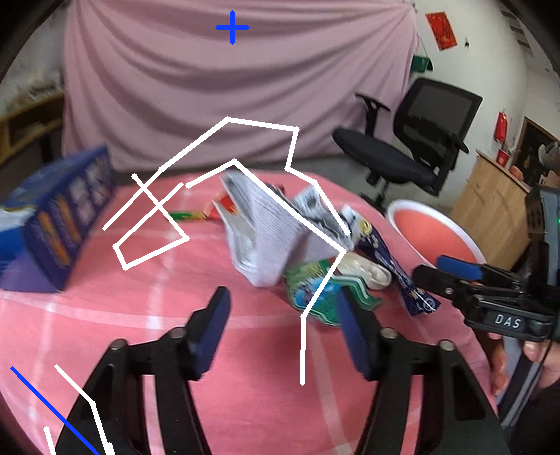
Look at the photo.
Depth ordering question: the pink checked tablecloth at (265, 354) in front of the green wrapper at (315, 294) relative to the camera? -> Yes.
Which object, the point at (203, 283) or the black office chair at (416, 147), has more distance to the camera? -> The black office chair at (416, 147).
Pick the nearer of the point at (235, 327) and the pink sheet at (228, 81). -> The point at (235, 327).
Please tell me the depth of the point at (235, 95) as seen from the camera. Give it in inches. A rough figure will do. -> 32 in.
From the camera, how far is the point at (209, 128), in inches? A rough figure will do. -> 34 in.
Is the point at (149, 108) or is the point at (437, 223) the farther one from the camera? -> The point at (149, 108).
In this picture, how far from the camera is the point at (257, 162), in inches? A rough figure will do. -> 41 in.
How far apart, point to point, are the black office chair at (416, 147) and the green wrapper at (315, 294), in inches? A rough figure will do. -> 45 in.
